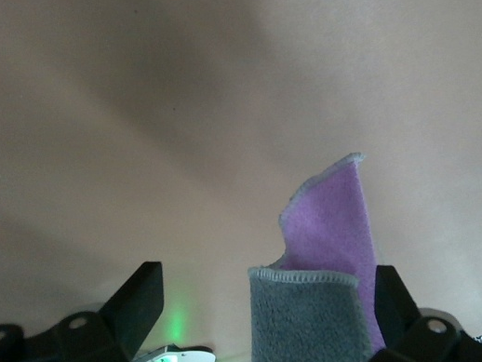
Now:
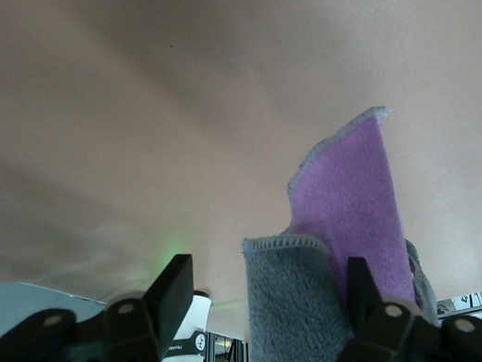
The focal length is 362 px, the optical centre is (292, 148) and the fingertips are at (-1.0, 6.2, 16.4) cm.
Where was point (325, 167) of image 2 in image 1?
[314, 202]
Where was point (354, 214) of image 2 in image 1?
[340, 245]
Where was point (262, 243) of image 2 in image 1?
[265, 271]
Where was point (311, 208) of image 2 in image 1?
[300, 238]
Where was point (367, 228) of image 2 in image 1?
[351, 258]
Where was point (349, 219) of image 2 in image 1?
[336, 249]
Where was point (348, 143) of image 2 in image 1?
[333, 182]
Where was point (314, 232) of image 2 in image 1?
[304, 260]
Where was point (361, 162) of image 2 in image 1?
[344, 199]
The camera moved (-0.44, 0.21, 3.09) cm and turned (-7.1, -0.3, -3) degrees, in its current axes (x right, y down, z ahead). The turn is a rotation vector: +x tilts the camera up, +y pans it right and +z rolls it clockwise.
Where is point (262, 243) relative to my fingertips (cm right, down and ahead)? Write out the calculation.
In image 1: (265, 271)
Lens distortion: too large to triangulate
Estimated depth ≈ 15.2 cm
Right of the camera = (x - centre x) × depth / focal length = (262 - 292) × 15.2 / 362 = -1.3 cm
Down from the camera = (y - centre y) × depth / focal length = (243 - 148) × 15.2 / 362 = 4.0 cm
From the fingertips = (right, down, depth) - fingertips = (-1.3, 4.0, 15.2) - (-1.0, 6.2, 16.4) = (-0.3, -2.2, -1.2) cm
If I closed now, would that point be between the fingertips? no
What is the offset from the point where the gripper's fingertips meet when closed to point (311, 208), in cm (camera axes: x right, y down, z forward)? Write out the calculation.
In image 1: (300, 238)
Lens distortion: too large to triangulate
Estimated depth ≈ 17.0 cm
Right of the camera = (x - centre x) × depth / focal length = (311 - 292) × 17.0 / 362 = 0.9 cm
Down from the camera = (y - centre y) × depth / focal length = (208 - 148) × 17.0 / 362 = 2.8 cm
From the fingertips = (right, down, depth) - fingertips = (0.9, 2.8, 17.0) - (-1.0, 6.2, 16.4) = (1.9, -3.4, 0.6) cm
If I closed now, would that point be between the fingertips? no
